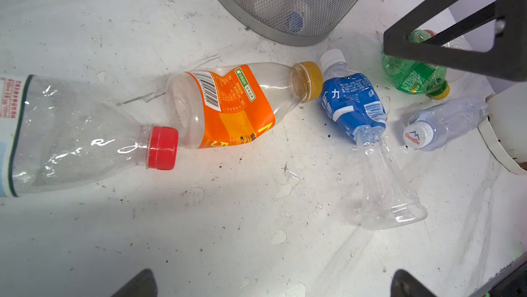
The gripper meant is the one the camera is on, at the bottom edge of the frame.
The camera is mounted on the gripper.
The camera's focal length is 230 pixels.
Question: Find the depth of the red-capped bottle at 68,133. Use centimetres. Leave out the unit.
Answer: 14.9

Question: What distance is the orange-label bottle at 234,105 from the robot's fingertips (centimetres)? Leave out the unit.
Answer: 16.3

Question: Tell me whether the hand should shift up or down, as the wrist camera sees it, to point at the red-capped bottle at 68,133.
Answer: up

Question: How far to the side of the end effector does the red-capped bottle at 68,133 lie (centimetres)?
Answer: 13.1 left

